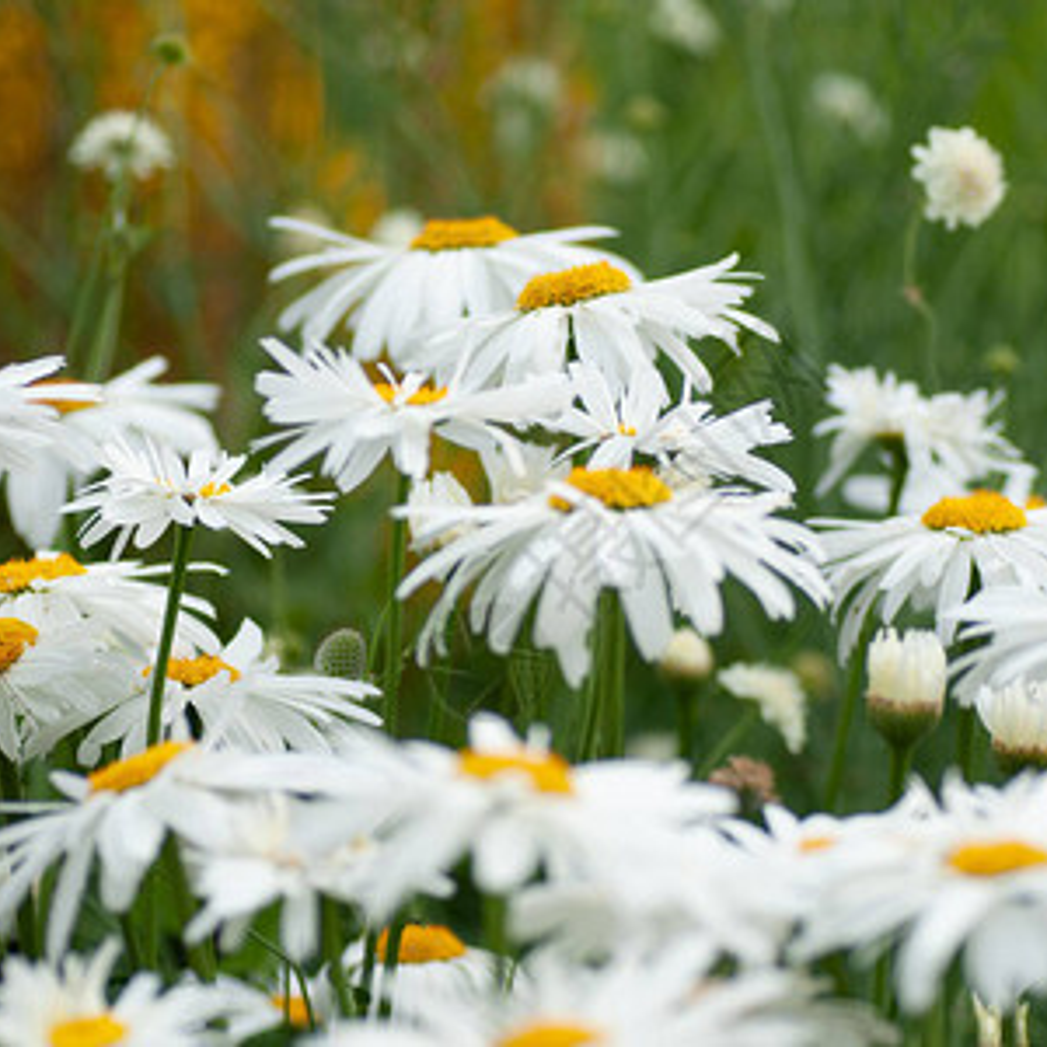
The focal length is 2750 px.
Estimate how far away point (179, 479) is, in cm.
57.0
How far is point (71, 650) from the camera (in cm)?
55.6
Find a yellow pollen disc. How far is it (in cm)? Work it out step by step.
Position in the image: (615, 486)
Edges: (549, 500), (668, 486)
Span in pixels = √((668 − 549)² + (500 − 486)²) = 120 px
Actual span ≈ 2.2 cm
Distance from the camera = focal length × actual span / span in pixels = 2750 × 2.2 / 120 = 50.4 cm
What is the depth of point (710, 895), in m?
0.410
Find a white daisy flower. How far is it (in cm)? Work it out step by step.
Position in the image: (612, 560)
Edges: (403, 584), (814, 546)
Span in pixels = √((814 − 403)² + (584 − 546)²) = 413 px
Actual span ≈ 7.5 cm
Distance from the camera = focal length × actual span / span in pixels = 2750 × 7.5 / 413 = 49.9 cm
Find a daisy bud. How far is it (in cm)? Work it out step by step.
Position in the image: (905, 685)
Edges: (902, 745), (909, 633)
Span in pixels = √((909 − 902)² + (745 − 633)²) = 112 px
Actual span ≈ 2.3 cm
Distance from the camera = focal length × actual span / span in pixels = 2750 × 2.3 / 112 = 56.5 cm
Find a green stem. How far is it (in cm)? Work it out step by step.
Position in the image: (392, 615)
Edges: (389, 731), (403, 476)
Span in pixels = √((403 − 389)² + (731 − 476)²) = 255 px
Actual span ≈ 5.1 cm
Distance from the camera = focal length × actual span / span in pixels = 2750 × 5.1 / 255 = 55.0 cm
